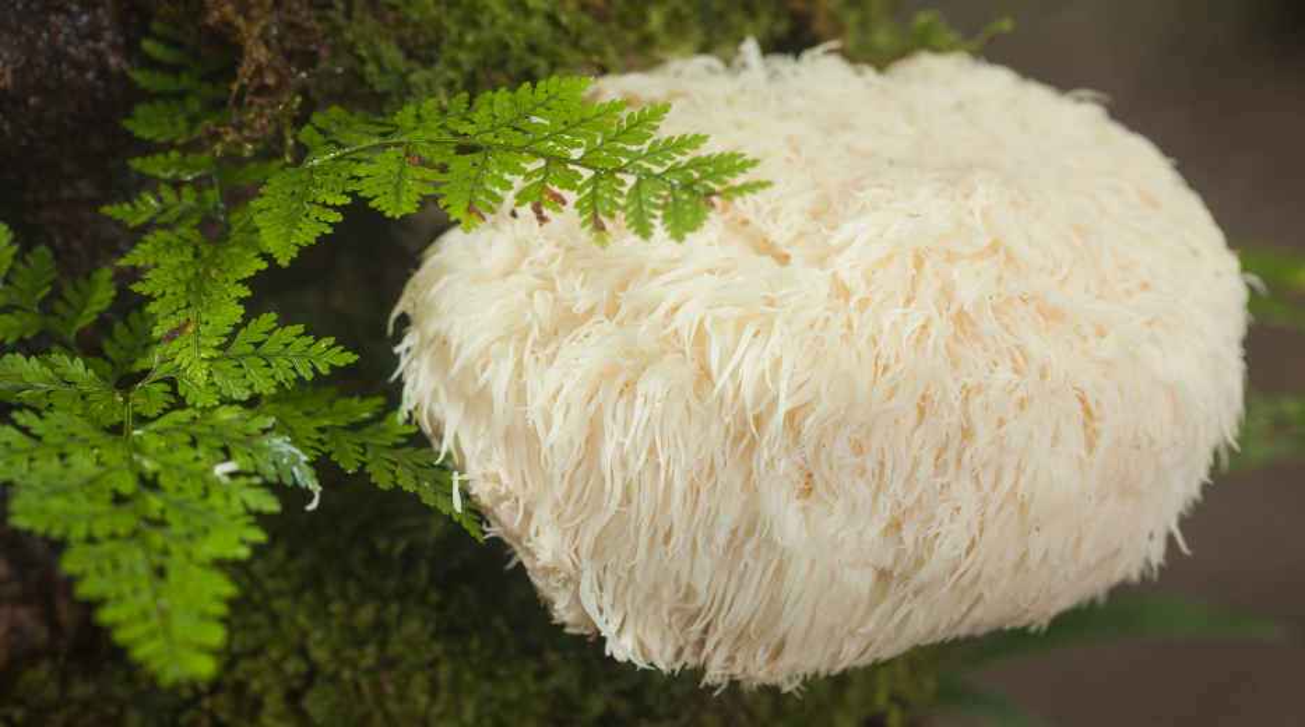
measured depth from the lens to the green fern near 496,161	6.2 inches
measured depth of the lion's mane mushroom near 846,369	6.5 inches
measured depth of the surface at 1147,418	7.3 inches
